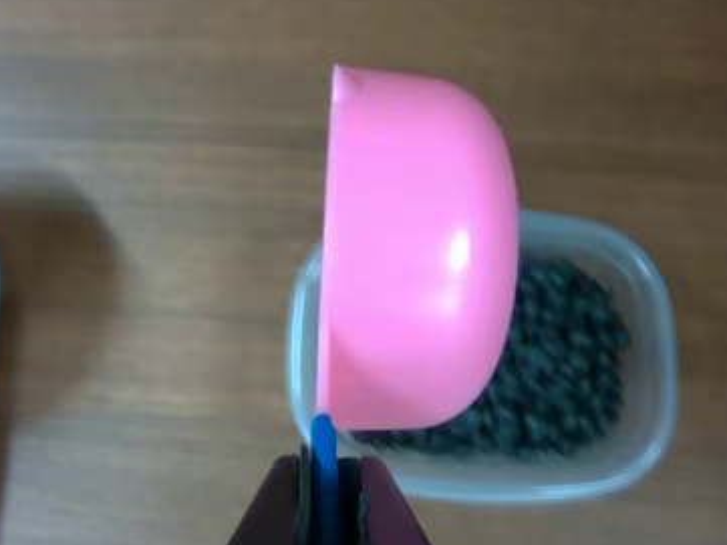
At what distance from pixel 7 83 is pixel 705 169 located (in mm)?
410

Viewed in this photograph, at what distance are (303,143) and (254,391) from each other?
0.465 ft

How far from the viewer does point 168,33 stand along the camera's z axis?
1.261 feet

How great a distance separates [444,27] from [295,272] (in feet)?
0.557

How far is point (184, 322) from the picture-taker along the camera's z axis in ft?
1.174

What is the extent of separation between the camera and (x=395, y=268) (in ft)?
0.300

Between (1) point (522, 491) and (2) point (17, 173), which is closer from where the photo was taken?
(1) point (522, 491)

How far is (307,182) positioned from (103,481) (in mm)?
197

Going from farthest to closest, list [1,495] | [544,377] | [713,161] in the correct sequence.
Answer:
[713,161], [1,495], [544,377]

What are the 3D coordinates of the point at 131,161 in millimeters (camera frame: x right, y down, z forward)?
(-135, -65, 372)

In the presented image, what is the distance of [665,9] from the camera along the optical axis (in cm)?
38.4

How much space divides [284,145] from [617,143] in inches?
7.39

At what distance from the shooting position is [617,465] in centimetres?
28.0

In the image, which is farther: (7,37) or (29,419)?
(7,37)

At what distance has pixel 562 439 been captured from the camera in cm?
29.8

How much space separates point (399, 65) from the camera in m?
0.380

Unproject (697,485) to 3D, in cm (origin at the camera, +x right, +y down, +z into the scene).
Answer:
(17.0, 10.8, 34.3)

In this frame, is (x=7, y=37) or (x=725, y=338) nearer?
(x=725, y=338)

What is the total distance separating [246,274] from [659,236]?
0.745ft

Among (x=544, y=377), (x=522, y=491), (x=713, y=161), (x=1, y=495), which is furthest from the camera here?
(x=713, y=161)

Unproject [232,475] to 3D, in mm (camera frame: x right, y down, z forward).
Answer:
(-70, 107, 346)

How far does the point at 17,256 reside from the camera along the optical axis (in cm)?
36.4

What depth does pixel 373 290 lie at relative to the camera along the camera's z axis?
0.299ft
